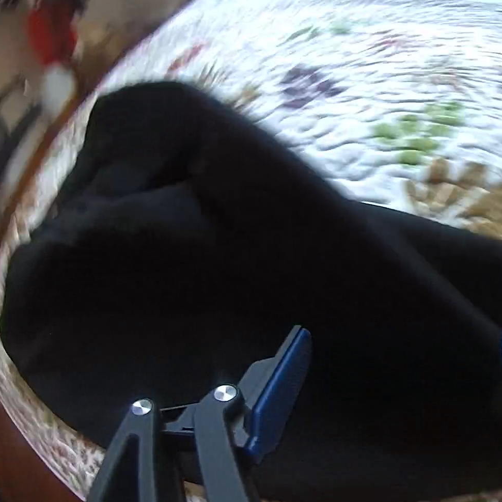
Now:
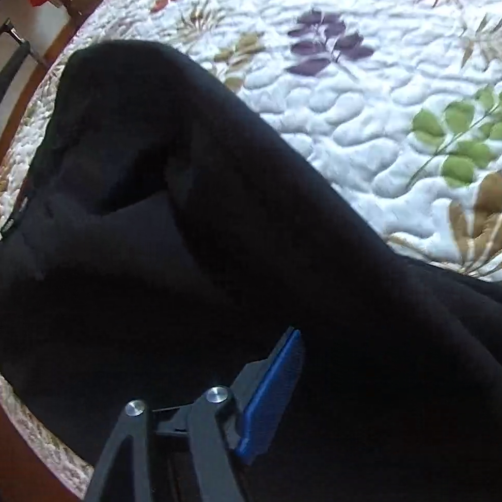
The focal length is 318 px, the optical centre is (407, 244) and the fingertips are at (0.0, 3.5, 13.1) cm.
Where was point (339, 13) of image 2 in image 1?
[317, 67]
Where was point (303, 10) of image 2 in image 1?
[290, 67]
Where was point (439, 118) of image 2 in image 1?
[395, 127]
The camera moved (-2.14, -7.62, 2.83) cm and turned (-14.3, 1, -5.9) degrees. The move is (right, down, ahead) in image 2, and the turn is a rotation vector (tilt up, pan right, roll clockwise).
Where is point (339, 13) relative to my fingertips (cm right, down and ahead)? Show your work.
Match in image 1: (317, 67)
Lens distortion: too large to triangulate
Estimated depth: about 20.9 cm
Right of the camera: about -5.6 cm
Down from the camera: about -19.3 cm
Offset = (right, down, depth) - fingertips = (-5.6, -19.3, 20.9) - (0.0, 3.5, 13.1) = (-5.6, -22.8, 7.8) cm
Would closing now pinch that exact spot? no
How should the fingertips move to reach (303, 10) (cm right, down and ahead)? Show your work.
Match in image 1: (290, 67)
Lens distortion: too large to triangulate
Estimated depth: about 20.6 cm
Right of the camera: about -8.8 cm
Down from the camera: about -19.9 cm
Offset = (right, down, depth) - fingertips = (-8.8, -19.9, 20.6) - (0.0, 3.5, 13.1) = (-8.8, -23.4, 7.5) cm
Would closing now pinch that exact spot? no
